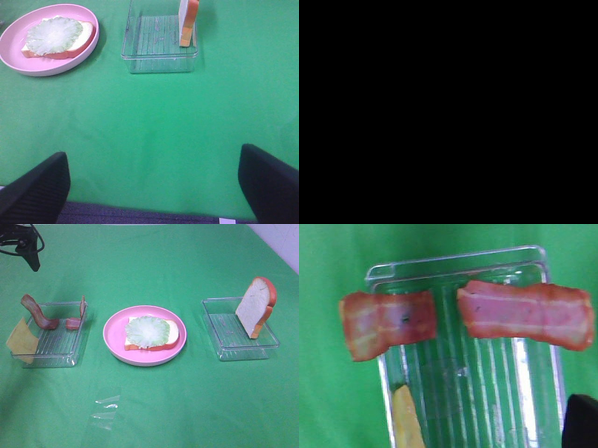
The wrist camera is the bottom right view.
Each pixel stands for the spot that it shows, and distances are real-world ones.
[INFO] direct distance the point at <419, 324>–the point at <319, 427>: 12.4 centimetres
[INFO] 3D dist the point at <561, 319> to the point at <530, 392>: 10.0 centimetres
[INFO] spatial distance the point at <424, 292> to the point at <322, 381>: 11.7 centimetres
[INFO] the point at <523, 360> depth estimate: 32.9 centimetres
